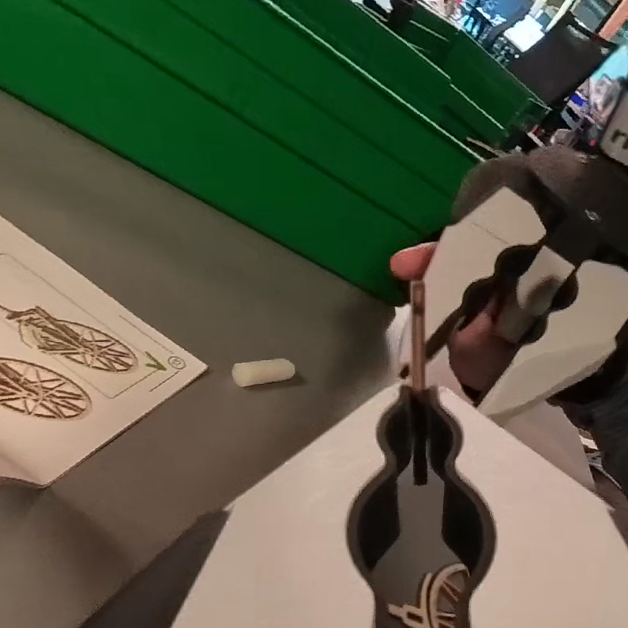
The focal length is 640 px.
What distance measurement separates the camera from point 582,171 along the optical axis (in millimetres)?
268

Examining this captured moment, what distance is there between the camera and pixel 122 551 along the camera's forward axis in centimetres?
17.8

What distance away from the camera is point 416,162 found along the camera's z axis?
1.174 ft

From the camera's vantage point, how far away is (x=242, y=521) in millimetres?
93

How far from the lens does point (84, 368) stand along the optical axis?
23.0 cm

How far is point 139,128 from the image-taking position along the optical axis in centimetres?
36.0

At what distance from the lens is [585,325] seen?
0.665 feet

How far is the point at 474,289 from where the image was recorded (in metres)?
0.21

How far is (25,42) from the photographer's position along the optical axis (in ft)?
1.12
